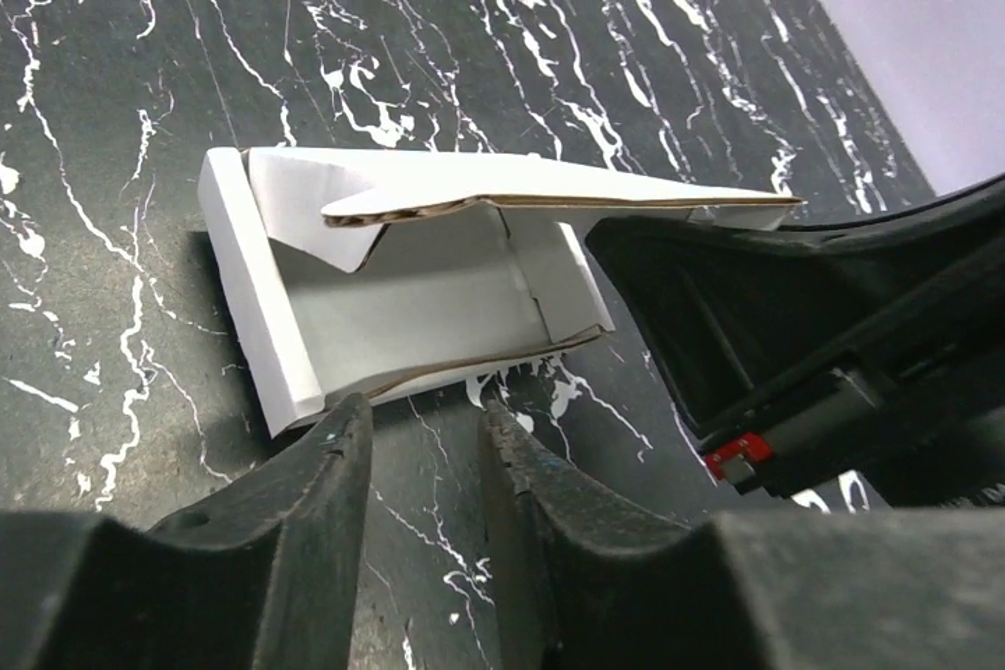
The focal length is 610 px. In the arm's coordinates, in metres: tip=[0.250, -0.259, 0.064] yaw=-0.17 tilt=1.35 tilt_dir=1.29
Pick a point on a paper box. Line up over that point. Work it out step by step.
Paper box: pixel (406, 279)
Spot straight below the gripper: (347, 458)
Offset right in the image ≈ 0.017 m
Offset up in the image ≈ 0.069 m
Image right, in the arm's axes = (cos(yaw), sin(yaw)) = (cos(-0.17), sin(-0.17)) = (0.986, -0.169)
Image up, in the arm's axes = (-sin(yaw), cos(yaw)) = (0.169, 0.986)
Move = offset right × image right + offset up × image up = 0.017 × (0.986, -0.169) + 0.069 × (0.169, 0.986) = (0.028, 0.065) m
Target = tip + move = (0.250, -0.259) + (0.028, 0.065) = (0.278, -0.194) m
Distance to move = √(0.028² + 0.065²) = 0.071 m
Lined up before the move (within 0.02 m)? 0.071 ≥ 0.02, so no
